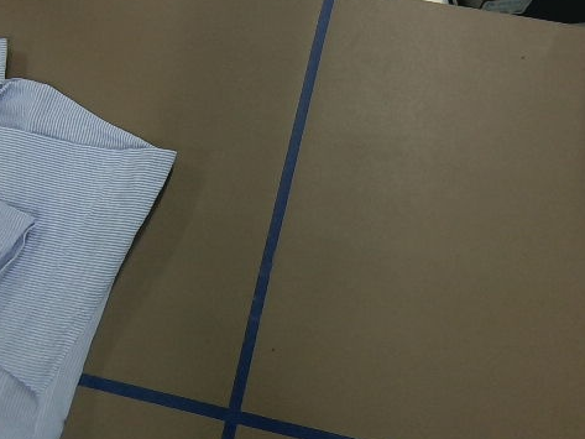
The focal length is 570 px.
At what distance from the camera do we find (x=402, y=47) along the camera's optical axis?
20.87 inches

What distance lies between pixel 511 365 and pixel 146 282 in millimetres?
306

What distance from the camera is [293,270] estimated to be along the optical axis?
487 mm

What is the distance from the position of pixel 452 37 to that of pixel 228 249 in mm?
284

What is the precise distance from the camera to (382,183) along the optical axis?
0.50m

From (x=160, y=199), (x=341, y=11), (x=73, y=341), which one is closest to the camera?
(x=73, y=341)

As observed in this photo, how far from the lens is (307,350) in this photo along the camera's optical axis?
0.47m

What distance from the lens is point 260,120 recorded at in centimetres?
51.5

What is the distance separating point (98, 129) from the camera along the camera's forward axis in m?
0.52

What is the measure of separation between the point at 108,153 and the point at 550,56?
0.41 meters

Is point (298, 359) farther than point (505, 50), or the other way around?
point (505, 50)

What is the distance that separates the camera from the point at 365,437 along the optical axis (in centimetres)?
46.0

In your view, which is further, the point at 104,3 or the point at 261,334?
the point at 104,3

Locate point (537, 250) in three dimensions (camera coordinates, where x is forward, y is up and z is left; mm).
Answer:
(492, -26, -205)

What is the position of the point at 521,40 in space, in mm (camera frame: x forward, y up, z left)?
(532, 166, -211)

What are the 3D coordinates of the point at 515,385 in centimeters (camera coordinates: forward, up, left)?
(46.9, -13.2, -17.6)

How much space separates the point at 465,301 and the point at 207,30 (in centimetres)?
33.7

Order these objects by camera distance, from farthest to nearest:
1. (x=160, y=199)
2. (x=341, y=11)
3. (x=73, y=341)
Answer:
(x=341, y=11) > (x=160, y=199) > (x=73, y=341)

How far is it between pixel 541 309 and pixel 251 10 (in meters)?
0.37

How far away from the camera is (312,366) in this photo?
471 millimetres

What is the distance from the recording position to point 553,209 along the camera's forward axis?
0.50m

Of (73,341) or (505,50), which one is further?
(505,50)

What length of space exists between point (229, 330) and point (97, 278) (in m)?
0.12
